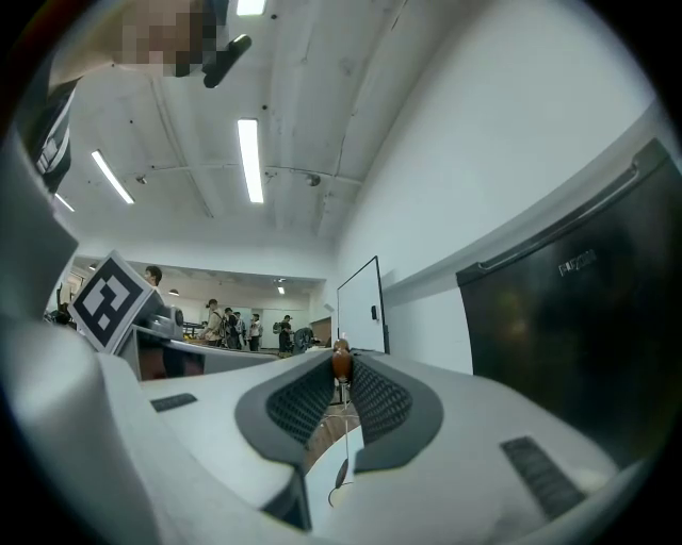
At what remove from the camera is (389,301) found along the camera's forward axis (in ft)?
5.10

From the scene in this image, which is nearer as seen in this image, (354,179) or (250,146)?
(250,146)

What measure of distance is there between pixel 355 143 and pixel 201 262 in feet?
10.72

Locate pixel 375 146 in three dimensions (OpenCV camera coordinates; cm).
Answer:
(37.7, -143.4, 155.7)

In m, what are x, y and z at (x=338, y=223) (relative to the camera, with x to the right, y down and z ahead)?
(-0.082, -0.910, 2.952)

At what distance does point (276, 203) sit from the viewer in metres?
2.47

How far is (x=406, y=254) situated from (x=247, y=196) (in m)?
2.89

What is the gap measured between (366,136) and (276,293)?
5142 millimetres

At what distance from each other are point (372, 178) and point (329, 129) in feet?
2.60

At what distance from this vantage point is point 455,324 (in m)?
0.84

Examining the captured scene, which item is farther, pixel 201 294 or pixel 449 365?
pixel 201 294

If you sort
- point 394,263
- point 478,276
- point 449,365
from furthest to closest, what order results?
point 394,263 → point 449,365 → point 478,276

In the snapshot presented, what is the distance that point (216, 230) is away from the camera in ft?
9.16

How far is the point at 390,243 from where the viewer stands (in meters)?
1.37

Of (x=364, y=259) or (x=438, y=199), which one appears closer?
(x=438, y=199)

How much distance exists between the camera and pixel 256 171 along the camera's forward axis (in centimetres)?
153.6

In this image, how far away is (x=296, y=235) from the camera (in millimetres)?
3255

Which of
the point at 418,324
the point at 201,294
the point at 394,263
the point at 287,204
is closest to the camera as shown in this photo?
the point at 418,324

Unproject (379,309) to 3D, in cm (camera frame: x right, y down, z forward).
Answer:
(27.6, 28.2, 116.1)

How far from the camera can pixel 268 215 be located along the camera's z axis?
10.019 feet

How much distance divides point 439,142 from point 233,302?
628.2 centimetres

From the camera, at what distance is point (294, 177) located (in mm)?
2156

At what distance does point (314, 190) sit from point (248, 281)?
4295 millimetres
